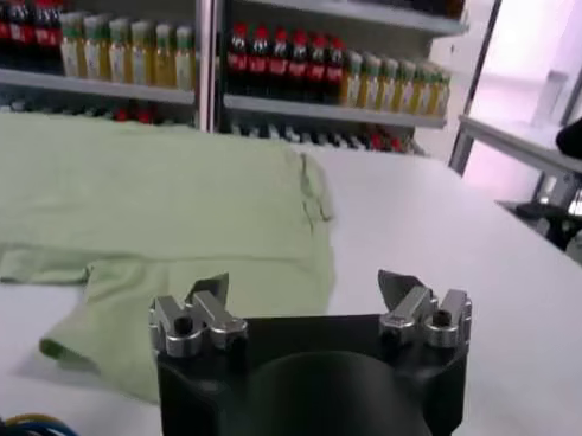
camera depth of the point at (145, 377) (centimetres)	22.8
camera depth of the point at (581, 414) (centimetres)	23.2
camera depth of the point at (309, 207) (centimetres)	45.9
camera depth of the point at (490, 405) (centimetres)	23.1
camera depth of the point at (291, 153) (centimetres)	61.0
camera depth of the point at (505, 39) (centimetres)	203.2
